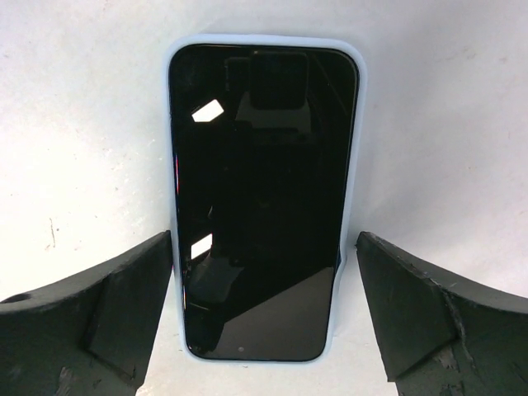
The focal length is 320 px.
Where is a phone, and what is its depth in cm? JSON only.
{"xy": [265, 109], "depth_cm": 13.0}
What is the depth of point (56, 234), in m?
0.156
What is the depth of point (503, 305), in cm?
6.4
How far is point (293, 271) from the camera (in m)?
0.155
